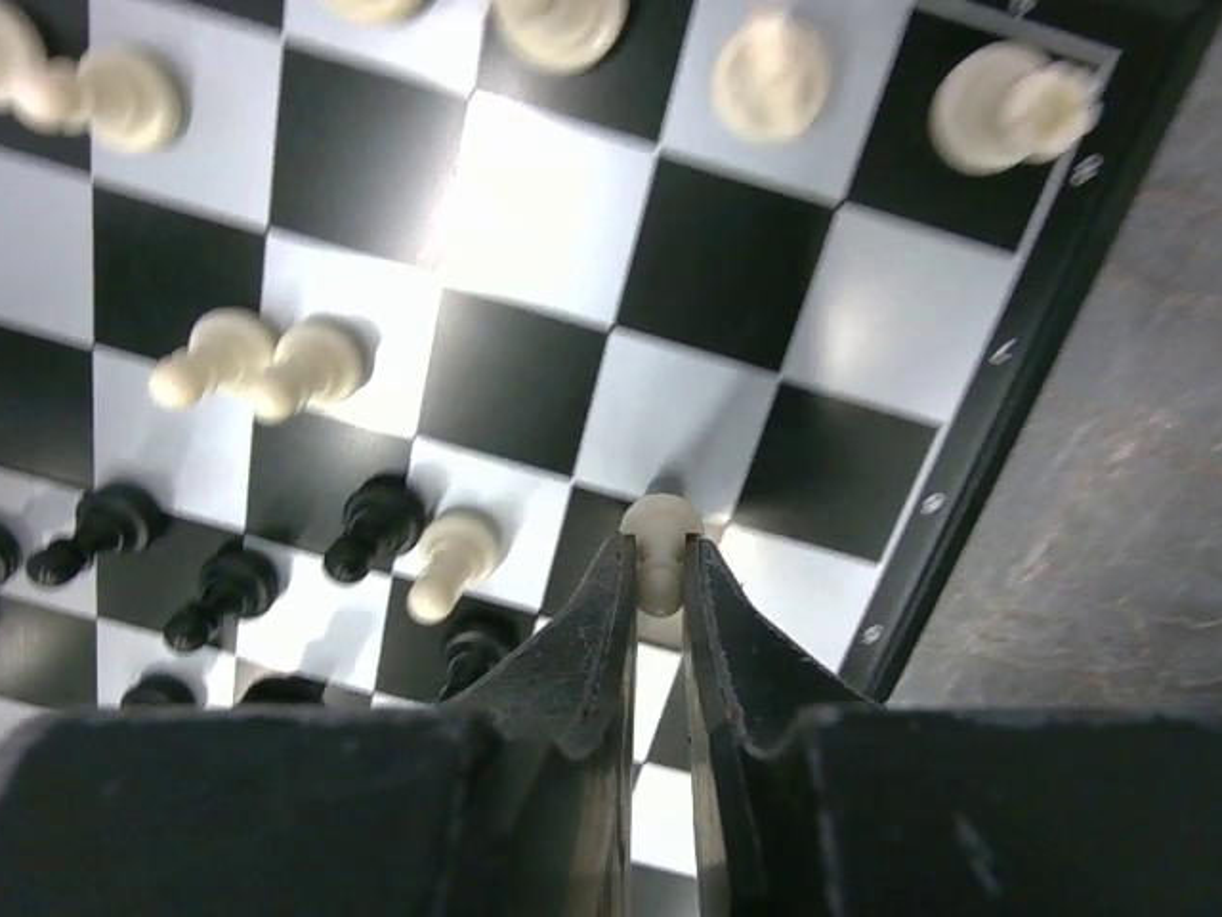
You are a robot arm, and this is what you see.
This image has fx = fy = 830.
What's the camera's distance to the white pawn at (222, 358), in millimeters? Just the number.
143

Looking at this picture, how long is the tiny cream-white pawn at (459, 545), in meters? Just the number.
0.022

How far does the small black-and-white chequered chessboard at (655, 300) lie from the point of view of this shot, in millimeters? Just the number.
146

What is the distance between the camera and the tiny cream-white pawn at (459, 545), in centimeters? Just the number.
16.0

